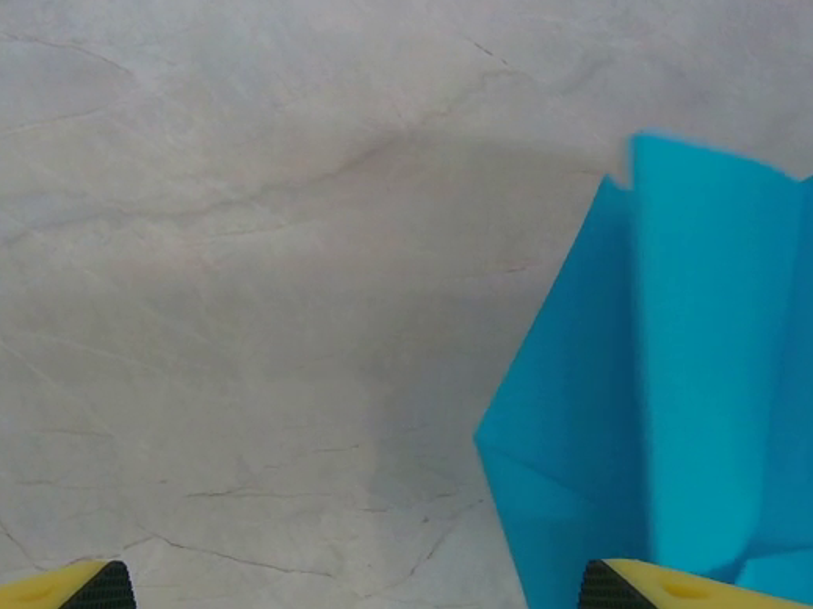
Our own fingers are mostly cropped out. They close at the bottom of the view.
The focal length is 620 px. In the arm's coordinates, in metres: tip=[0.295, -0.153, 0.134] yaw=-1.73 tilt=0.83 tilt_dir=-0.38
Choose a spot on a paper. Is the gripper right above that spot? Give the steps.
Paper: pixel (704, 421)
Where the gripper would land: (270, 589)
Gap right in the image: about 0.084 m
Gap up in the image: about 0.035 m
Image right, in the arm's axes = (cos(yaw), sin(yaw)) = (cos(-1.73), sin(-1.73)) = (-0.159, -0.987)
Image up, in the arm's axes = (-sin(yaw), cos(yaw)) = (0.987, -0.159)
Move = gap right * image right + gap up * image up = 0.084 * (-0.159, -0.987) + 0.035 * (0.987, -0.159) = (0.021, -0.088) m
Target = tip + move = (0.295, -0.153) + (0.021, -0.088) = (0.316, -0.241) m
Length of the move = sqrt(0.021^2 + (-0.088)^2) = 0.090 m
Lined up (within 0.02 m)? 0.090 >= 0.02, so no
